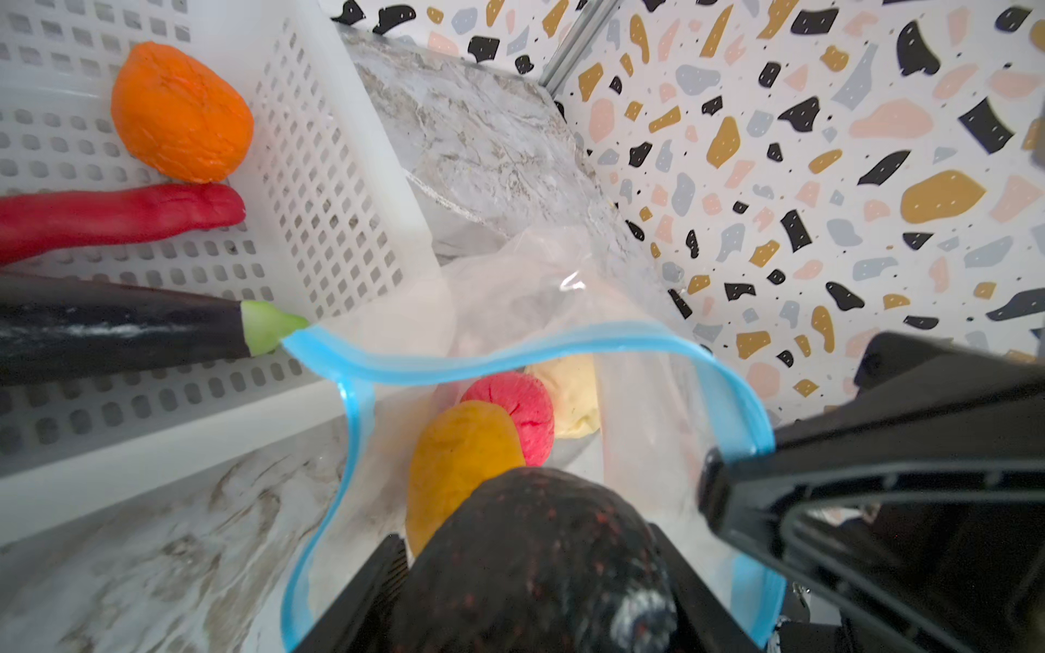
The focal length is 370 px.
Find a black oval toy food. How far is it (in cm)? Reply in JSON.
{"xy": [539, 572], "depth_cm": 6.0}
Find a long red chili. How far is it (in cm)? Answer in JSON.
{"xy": [128, 214], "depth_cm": 18.8}
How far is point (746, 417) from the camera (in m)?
0.08
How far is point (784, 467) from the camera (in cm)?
7.8
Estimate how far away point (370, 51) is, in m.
0.39
